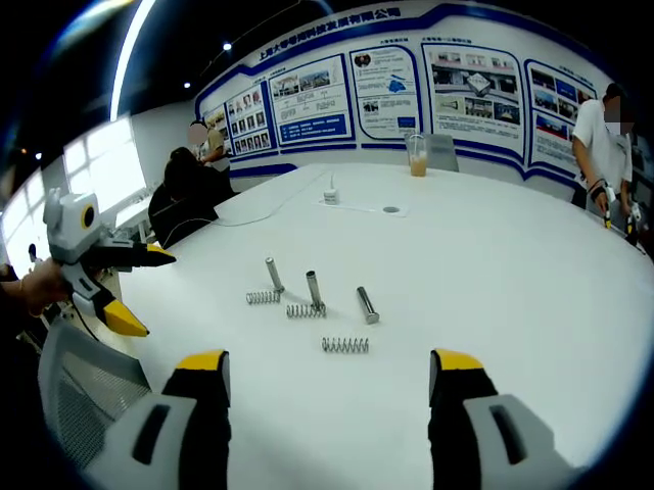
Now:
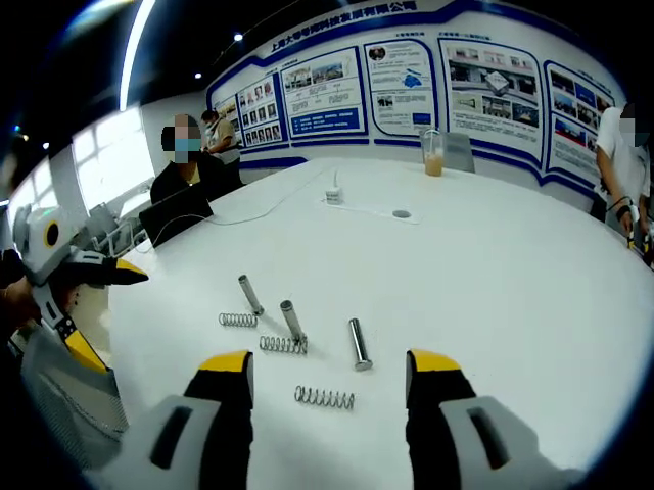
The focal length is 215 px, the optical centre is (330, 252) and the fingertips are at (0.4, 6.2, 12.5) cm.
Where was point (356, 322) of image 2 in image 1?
[362, 289]
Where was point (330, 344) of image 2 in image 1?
[344, 307]
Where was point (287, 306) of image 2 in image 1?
[311, 275]
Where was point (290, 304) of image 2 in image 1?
[314, 274]
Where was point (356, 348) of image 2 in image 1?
[365, 306]
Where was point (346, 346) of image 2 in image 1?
[357, 307]
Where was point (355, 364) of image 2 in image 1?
[366, 318]
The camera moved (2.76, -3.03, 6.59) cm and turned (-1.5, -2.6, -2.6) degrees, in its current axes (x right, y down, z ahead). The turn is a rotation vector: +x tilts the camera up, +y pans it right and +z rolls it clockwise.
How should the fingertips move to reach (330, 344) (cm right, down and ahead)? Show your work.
In image 1: (344, 307)
Lens distortion: too large to triangulate
Depth ≈ 21.1 cm
Right of the camera ≈ 0.0 cm
Down from the camera ≈ 9.7 cm
From the fingertips = (right, down, depth) - fingertips = (0.0, 9.7, 21.1) - (0.4, 6.2, 12.5) = (-0.4, 3.5, 8.6) cm
If I closed now, would that point be between the fingertips? no
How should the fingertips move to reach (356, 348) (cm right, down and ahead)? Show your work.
In image 1: (365, 306)
Lens distortion: too large to triangulate
Depth ≈ 19.3 cm
Right of the camera ≈ 2.5 cm
Down from the camera ≈ 9.3 cm
From the fingertips = (right, down, depth) - fingertips = (2.5, 9.3, 19.3) - (0.4, 6.2, 12.5) = (2.1, 3.1, 6.8) cm
If I closed now, would that point be between the fingertips? no
